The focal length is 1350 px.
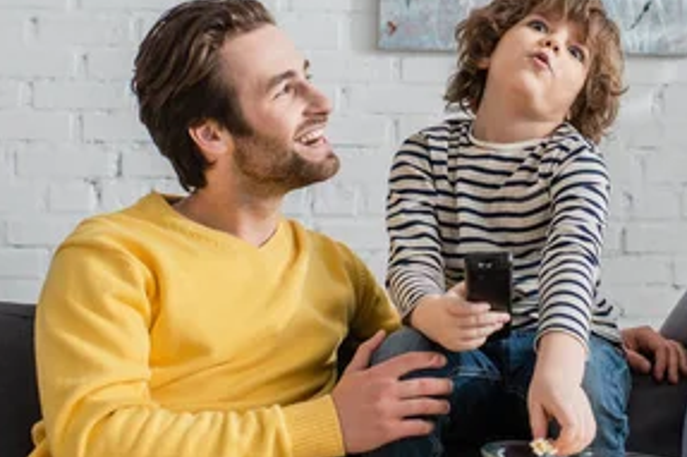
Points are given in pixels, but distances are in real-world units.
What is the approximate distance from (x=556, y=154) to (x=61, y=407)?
72 cm

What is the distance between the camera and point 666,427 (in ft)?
6.38

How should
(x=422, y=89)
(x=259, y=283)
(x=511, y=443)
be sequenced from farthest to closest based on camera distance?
(x=422, y=89) > (x=259, y=283) > (x=511, y=443)

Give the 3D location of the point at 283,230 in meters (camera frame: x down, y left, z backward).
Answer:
(0.00, 0.08, -1.94)

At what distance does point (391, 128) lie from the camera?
3.62 meters

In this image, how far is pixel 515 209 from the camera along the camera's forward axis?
1.84 metres

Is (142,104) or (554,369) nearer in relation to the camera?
(554,369)

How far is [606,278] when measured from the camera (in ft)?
11.7

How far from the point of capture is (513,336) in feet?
5.85

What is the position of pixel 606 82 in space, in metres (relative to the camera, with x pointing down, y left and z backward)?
(-0.21, -0.39, -1.96)

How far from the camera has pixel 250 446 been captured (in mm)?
1659

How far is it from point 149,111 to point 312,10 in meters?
1.75

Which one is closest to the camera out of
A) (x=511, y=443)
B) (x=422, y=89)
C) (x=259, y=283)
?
(x=511, y=443)

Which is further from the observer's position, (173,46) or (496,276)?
(173,46)

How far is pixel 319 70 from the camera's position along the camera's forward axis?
362 centimetres

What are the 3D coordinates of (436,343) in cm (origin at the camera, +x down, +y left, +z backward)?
(14, -12, -170)

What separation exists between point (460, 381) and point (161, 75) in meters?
0.60

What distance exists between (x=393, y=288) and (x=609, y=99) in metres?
0.46

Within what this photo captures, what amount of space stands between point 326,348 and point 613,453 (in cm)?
44

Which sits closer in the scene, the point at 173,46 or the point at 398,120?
the point at 173,46

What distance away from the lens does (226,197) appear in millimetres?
1906

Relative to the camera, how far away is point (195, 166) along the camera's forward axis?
1.92m

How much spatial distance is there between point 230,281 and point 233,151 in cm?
19
